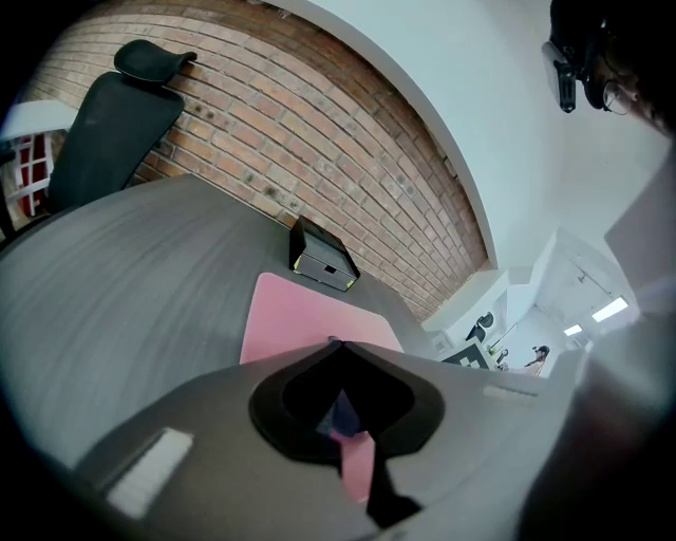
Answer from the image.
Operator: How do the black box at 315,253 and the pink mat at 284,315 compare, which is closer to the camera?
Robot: pink mat
